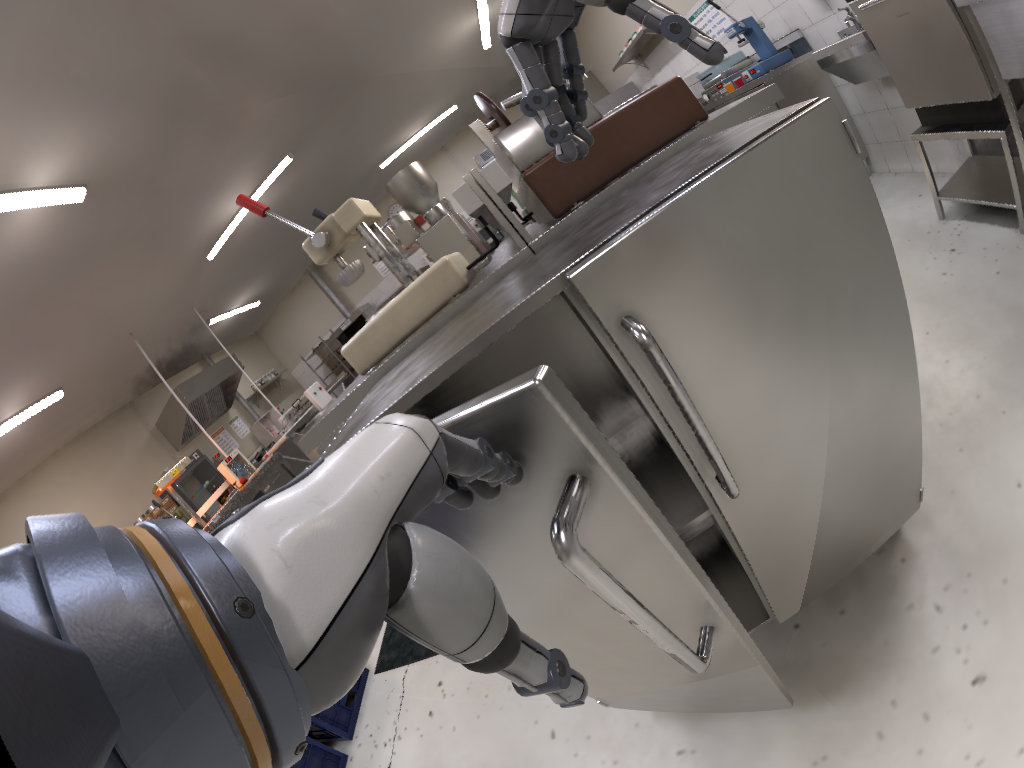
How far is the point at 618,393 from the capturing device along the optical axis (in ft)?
2.39

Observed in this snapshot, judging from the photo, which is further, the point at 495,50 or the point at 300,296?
the point at 300,296

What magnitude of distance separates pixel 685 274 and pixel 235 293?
5175 mm

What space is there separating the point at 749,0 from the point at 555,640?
10.687 ft

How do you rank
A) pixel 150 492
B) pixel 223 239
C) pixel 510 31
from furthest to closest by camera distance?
pixel 150 492 → pixel 223 239 → pixel 510 31

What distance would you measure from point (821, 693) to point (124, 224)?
3435 mm

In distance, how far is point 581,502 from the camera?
20.2 centimetres

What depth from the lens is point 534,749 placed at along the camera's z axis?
0.72 meters

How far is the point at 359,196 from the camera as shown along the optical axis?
15.423 feet

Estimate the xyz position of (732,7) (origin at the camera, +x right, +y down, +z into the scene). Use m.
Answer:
(1.483, -2.532, 1.572)

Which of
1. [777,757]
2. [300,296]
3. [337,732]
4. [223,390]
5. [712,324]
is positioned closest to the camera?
[712,324]

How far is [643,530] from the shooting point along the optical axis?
225 mm

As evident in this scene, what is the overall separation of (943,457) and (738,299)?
868 mm

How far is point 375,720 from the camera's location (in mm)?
1074

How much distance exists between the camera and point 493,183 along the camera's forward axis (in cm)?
60.8

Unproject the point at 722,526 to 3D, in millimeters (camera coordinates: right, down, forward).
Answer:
(283, 191, 470)

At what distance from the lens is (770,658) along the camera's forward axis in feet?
1.90

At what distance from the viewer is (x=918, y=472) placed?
44.0 cm

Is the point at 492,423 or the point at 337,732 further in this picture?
the point at 337,732

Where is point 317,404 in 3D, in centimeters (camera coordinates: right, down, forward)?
(-182.9, 19.3, 350.2)

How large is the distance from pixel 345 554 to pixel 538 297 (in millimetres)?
315

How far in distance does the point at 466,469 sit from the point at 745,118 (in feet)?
2.62

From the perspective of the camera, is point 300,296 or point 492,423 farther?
point 300,296
